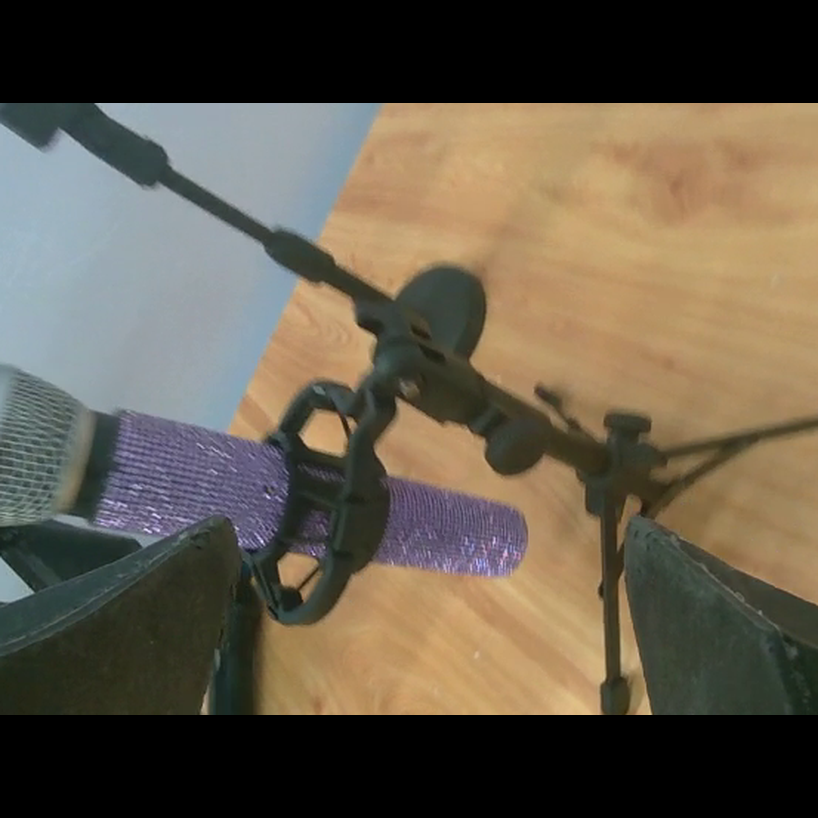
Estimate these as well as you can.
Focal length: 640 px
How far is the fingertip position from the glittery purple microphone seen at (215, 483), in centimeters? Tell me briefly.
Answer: The distance from the fingertips to the glittery purple microphone seen at (215, 483) is 10.0 centimeters.
